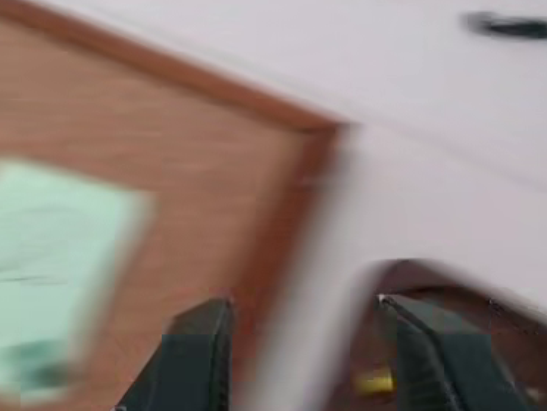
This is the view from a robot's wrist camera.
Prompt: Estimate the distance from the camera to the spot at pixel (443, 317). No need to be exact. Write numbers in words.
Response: nine centimetres

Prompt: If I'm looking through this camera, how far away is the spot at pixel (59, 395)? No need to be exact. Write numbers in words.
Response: fourteen centimetres

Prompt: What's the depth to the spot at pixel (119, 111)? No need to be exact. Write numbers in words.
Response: twenty-two centimetres

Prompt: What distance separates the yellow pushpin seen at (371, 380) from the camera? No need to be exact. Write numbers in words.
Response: sixteen centimetres

